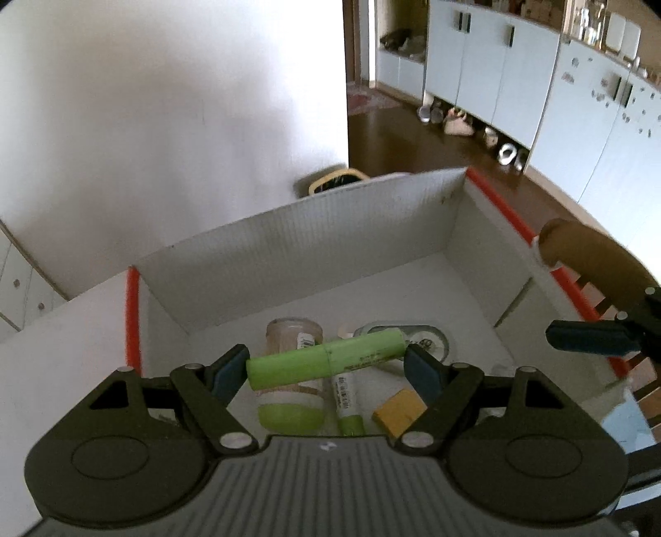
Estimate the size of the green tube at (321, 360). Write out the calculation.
Real size ≈ 7.2 cm
Edge pixels: (248, 376), (405, 342)
Size in pixels = √((405 − 248)² + (376 − 342)²) = 161 px
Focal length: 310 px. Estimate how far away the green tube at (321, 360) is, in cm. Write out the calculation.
Distance from the camera = focal length × real size / size in pixels = 310 × 7.2 / 161 = 13.9 cm
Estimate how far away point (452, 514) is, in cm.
3.5
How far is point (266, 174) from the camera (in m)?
1.03
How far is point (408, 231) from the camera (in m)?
0.25
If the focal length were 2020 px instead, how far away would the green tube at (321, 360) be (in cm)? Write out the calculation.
Distance from the camera = focal length × real size / size in pixels = 2020 × 7.2 / 161 = 90.3 cm
